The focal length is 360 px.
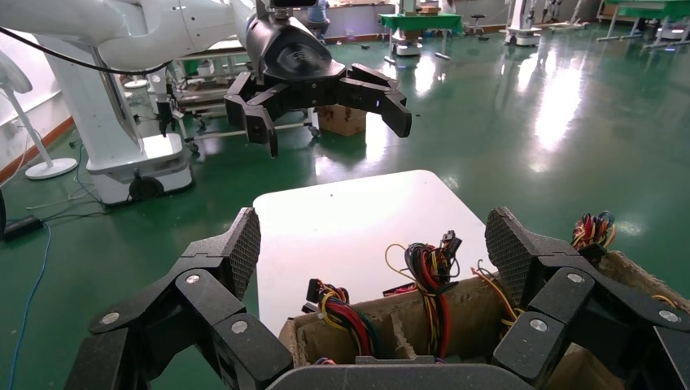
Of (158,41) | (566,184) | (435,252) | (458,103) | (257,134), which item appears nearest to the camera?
(257,134)

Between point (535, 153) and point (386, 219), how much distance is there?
194.5 centimetres

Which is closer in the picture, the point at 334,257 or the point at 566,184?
the point at 334,257

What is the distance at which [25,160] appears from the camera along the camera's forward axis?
8.083ft

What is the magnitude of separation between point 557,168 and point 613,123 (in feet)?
3.397

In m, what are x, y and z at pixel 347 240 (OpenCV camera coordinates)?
(0.001, 0.100, 0.860)

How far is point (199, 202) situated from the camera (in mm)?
1970

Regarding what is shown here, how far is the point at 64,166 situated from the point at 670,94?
508.9 cm

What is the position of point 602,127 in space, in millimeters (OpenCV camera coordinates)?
(2005, -565, 2762)

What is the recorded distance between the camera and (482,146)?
2530 mm

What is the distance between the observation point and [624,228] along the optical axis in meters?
1.753

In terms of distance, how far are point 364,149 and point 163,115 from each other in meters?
1.302

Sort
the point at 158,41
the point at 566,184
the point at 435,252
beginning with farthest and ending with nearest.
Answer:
the point at 566,184
the point at 158,41
the point at 435,252

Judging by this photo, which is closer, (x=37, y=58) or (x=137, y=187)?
(x=137, y=187)

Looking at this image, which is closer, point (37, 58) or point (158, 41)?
point (158, 41)

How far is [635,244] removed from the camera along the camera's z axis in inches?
65.52

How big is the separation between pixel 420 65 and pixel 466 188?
2.829 meters

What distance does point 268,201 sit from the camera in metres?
0.995

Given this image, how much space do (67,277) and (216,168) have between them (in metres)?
1.033

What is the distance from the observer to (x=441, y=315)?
1.243 ft

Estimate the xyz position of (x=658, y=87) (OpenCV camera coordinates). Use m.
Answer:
(3.125, -1.123, 3.528)

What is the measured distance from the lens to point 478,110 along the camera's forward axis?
3.084 m

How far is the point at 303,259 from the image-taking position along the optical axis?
2.642 ft
